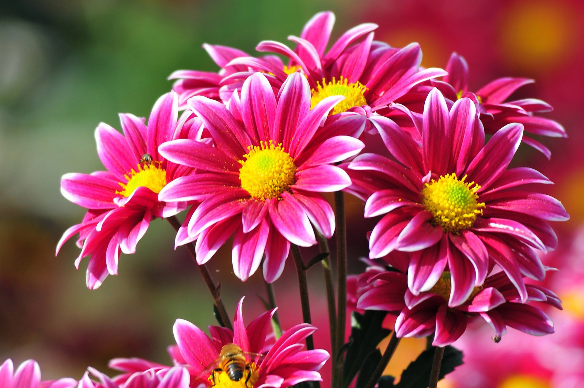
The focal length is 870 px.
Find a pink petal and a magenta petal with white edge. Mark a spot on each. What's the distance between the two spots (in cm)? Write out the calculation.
Pink petal: pixel (435, 133), depth ≈ 20.0 cm
Magenta petal with white edge: pixel (248, 250), depth ≈ 18.9 cm
Difference in the image plane ≈ 5.0 cm
Depth difference = 20.0 - 18.9 = 1.1 cm
Total distance = √(difference in the image plane² + depth difference²) = √(5.0² + 1.1²) = 5.1 cm
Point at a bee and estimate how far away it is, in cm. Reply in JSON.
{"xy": [232, 363], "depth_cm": 19.3}
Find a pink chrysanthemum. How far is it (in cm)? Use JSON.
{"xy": [456, 201], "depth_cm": 19.6}
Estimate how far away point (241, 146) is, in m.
0.21
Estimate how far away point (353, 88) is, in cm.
22.5
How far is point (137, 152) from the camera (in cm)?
22.4
